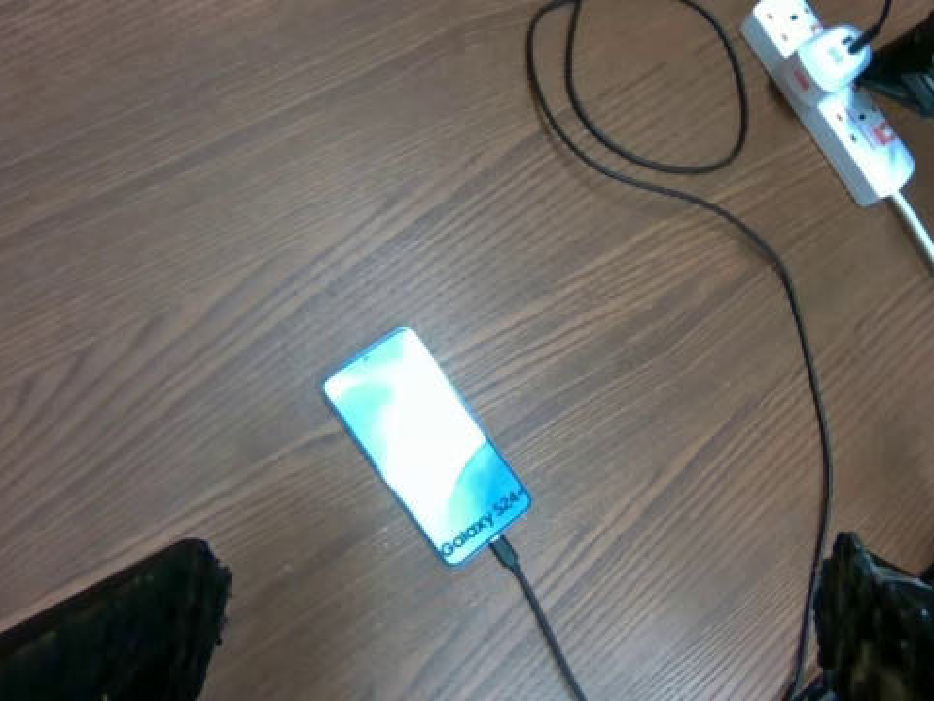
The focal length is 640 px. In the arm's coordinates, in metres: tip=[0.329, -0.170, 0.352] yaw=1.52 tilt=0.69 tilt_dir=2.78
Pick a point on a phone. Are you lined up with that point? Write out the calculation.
Phone: pixel (392, 396)
Spot straight below the gripper: (396, 498)
Error right in the picture ≈ -0.007 m
Error up in the picture ≈ 0.070 m
Picture right, in the arm's axes = (cos(yaw), sin(yaw)) = (cos(1.52), sin(1.52)) = (0.051, 0.999)
Picture up, in the arm's axes = (-sin(yaw), cos(yaw)) = (-0.999, 0.051)
Move = error right × picture right + error up × picture up = -0.007 × (0.051, 0.999) + 0.070 × (-0.999, 0.051) = (-0.070, -0.003) m
Goal = tip + move = (0.329, -0.170) + (-0.070, -0.003) = (0.259, -0.173) m
Length of the move = √((-0.070)² + (-0.003)²) = 0.070 m
Lined up (within 0.02 m)? 0.070 ≥ 0.02, so no
